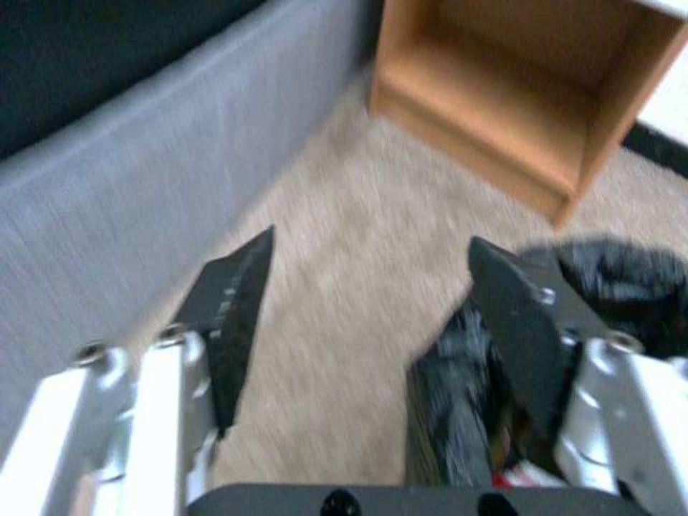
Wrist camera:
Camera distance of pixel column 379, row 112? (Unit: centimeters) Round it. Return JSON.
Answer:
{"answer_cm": 67}
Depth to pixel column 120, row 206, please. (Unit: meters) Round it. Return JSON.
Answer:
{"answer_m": 0.35}
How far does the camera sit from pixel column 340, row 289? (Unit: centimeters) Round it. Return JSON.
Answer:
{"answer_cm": 47}
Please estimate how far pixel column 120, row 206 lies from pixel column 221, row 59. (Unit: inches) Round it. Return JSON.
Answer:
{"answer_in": 6}
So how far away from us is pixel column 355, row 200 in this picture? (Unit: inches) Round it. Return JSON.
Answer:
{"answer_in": 22}
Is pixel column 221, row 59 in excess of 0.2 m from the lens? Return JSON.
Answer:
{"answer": true}
